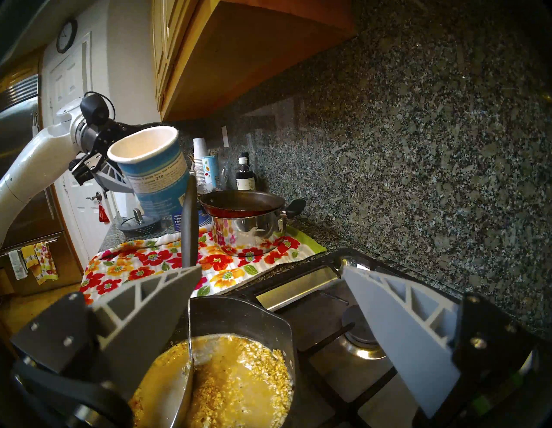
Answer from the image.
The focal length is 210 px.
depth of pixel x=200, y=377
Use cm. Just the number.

16.0

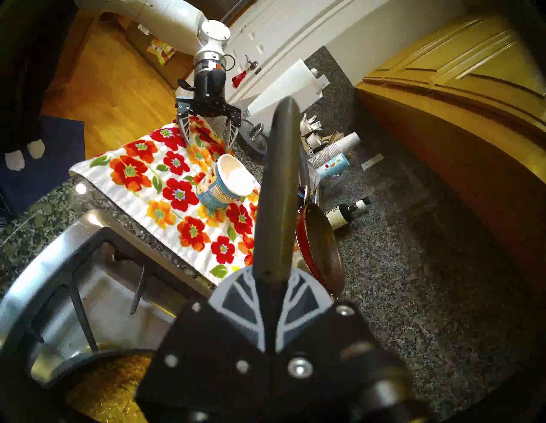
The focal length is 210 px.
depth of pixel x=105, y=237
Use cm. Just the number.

21.6

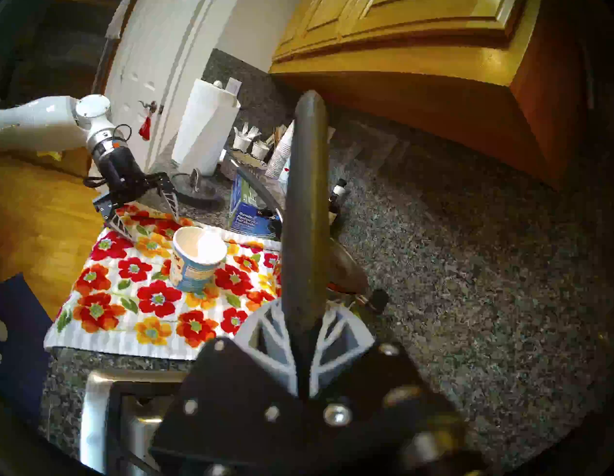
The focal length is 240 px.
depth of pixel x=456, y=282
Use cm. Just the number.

45.2

